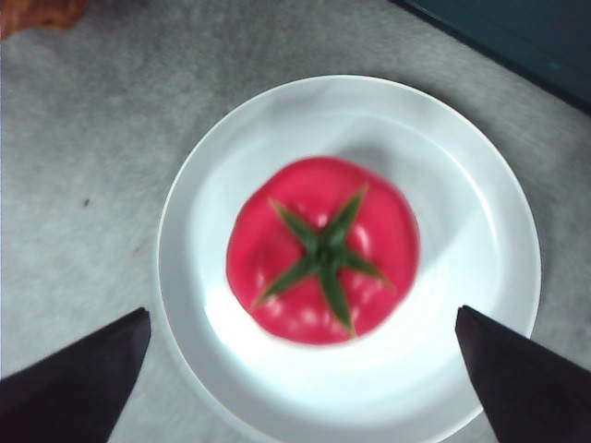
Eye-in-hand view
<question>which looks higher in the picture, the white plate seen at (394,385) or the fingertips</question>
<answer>the fingertips</answer>
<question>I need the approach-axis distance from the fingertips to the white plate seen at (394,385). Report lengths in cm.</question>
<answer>~6.5 centimetres</answer>
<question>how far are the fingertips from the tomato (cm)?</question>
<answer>~3.9 centimetres</answer>
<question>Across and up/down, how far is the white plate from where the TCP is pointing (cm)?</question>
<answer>4.6 centimetres to the right, then 8.4 centimetres down</answer>
